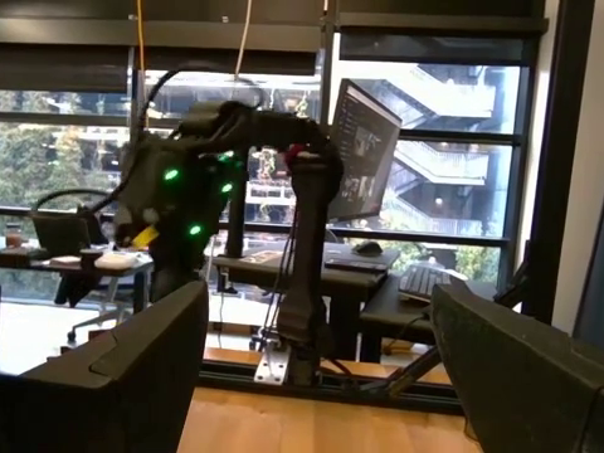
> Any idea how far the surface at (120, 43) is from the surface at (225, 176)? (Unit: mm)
Close to 3326mm.
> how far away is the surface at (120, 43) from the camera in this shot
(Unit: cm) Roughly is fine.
315cm.
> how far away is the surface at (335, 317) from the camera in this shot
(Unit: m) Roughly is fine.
About 1.04m.
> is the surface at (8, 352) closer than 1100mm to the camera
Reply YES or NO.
NO.
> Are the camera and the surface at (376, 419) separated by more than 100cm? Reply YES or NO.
NO.
